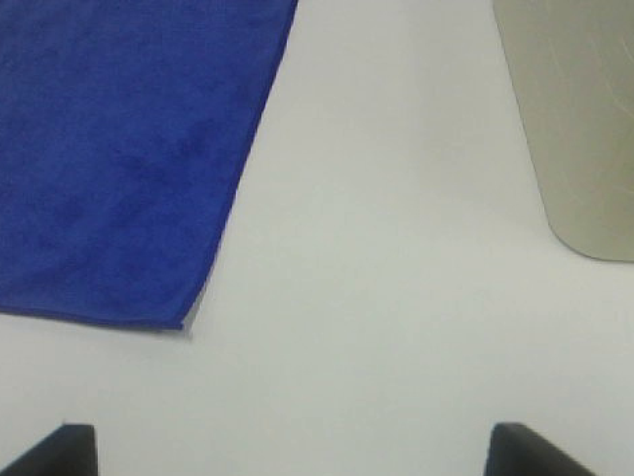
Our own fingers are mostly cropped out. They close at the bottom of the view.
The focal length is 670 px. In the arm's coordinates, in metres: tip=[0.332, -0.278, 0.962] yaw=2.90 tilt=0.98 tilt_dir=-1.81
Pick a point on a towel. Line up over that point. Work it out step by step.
Towel: at (51, 149)
Going straight down, the gripper lands: below the picture
Gap right in the picture: about -0.149 m
Gap up in the picture: about 0.289 m
Picture right, in the arm's axes = (cos(yaw), sin(yaw)) = (cos(2.90), sin(2.90)) = (-0.971, 0.239)
Picture up, in the arm's axes = (-sin(yaw), cos(yaw)) = (-0.239, -0.971)
Move = gap right * picture right + gap up * picture up = -0.149 * (-0.971, 0.239) + 0.289 * (-0.239, -0.971) = (0.076, -0.316) m
Target = tip + move = (0.332, -0.278) + (0.076, -0.316) = (0.408, -0.594) m
Distance to move = sqrt(0.076^2 + (-0.316)^2) = 0.325 m
Already lined up (within 0.02 m)? 0.325 >= 0.02, so no
